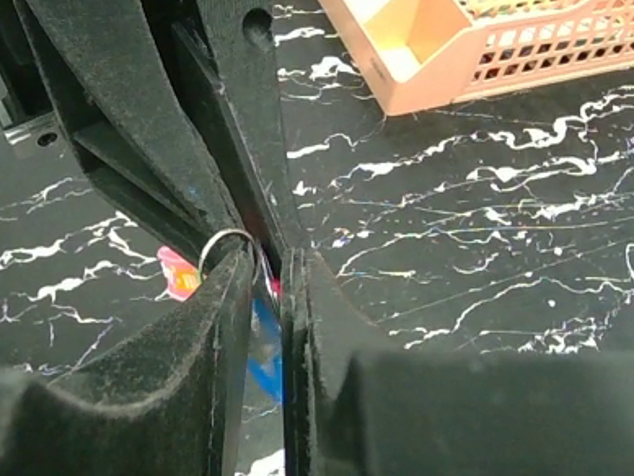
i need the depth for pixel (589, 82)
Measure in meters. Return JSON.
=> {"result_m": 0.622}
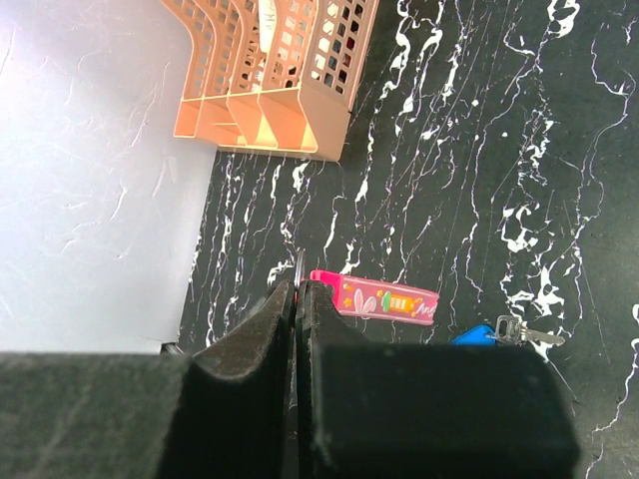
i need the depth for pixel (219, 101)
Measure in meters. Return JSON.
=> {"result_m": 0.592}
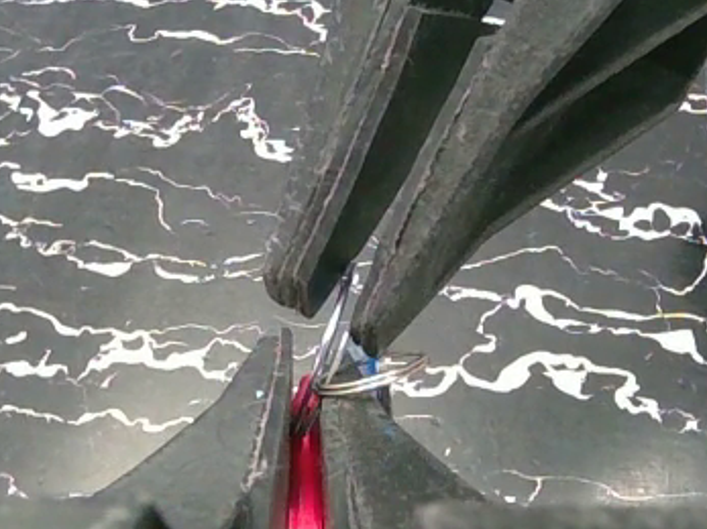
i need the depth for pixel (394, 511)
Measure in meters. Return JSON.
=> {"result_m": 0.074}
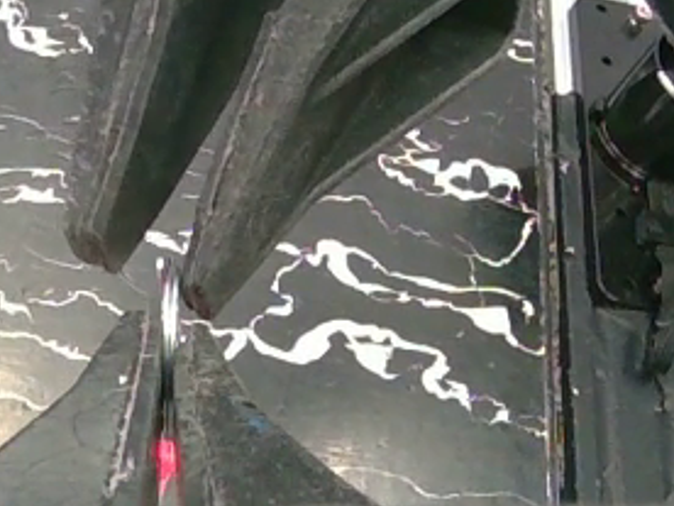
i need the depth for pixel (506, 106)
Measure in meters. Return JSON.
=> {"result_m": 0.521}
